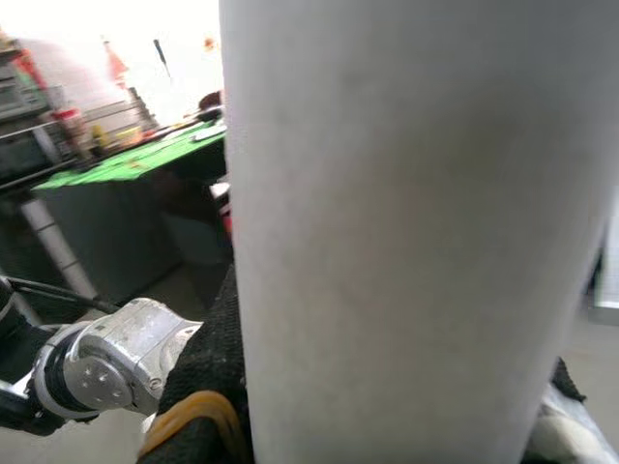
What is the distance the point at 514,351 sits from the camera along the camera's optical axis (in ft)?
0.199

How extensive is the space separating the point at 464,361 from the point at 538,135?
1.36 inches

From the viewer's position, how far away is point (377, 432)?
2.57 inches

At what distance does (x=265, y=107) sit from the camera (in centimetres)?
5.6

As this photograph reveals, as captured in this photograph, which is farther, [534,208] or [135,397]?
[135,397]

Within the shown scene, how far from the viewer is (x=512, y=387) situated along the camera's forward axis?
0.207 ft

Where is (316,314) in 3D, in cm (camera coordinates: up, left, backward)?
(-1.4, -0.1, -6.0)

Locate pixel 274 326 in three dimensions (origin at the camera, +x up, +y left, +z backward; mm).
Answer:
(-16, 6, -64)

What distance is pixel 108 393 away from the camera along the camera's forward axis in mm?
258

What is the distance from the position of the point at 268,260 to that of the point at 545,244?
0.041 meters

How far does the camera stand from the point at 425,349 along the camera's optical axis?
0.059m

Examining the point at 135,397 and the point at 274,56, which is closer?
the point at 274,56

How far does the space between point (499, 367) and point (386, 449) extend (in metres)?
0.024

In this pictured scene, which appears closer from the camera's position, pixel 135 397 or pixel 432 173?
pixel 432 173

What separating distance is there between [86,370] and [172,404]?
0.237 metres

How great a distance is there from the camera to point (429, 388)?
62 millimetres

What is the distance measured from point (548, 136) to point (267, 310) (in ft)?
0.158

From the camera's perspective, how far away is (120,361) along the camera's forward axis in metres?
0.249

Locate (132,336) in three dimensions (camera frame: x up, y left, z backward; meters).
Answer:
(-0.074, 0.120, -0.260)

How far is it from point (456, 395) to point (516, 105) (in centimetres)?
4.4

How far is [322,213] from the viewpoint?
55mm
